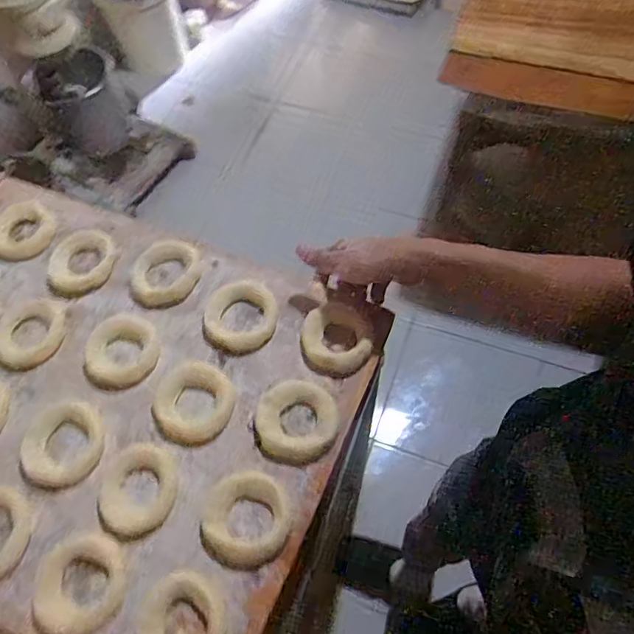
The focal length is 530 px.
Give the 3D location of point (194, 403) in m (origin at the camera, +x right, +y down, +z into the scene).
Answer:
(-0.127, 0.090, 0.548)

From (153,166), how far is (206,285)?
5.171ft

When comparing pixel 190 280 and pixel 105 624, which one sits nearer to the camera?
pixel 105 624

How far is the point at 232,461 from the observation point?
1.694 feet

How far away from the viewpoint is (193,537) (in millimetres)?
486

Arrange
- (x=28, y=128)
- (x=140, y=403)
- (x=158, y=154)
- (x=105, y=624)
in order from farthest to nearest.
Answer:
(x=158, y=154)
(x=28, y=128)
(x=140, y=403)
(x=105, y=624)

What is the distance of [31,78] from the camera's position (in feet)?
5.341

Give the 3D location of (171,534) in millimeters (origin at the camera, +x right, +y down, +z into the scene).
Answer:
(-135, 202, 489)

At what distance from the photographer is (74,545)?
1.594 ft

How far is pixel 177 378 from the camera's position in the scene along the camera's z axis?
563mm

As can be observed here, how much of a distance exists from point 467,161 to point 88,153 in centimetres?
150.5

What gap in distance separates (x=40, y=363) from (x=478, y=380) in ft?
4.270

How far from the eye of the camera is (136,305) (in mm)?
608

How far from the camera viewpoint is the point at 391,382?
1719mm

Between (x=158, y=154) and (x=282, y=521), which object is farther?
(x=158, y=154)

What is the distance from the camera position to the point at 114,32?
228.1 centimetres

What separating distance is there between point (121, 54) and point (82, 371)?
233.0cm

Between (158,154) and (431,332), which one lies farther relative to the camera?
(158,154)

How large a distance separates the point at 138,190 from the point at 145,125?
24.1cm

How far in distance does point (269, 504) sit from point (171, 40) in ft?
7.890

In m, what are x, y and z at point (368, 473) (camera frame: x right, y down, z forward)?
(0.146, 0.447, 1.502)

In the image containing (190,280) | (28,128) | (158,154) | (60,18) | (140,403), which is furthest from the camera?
(158,154)

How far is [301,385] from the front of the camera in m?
0.543
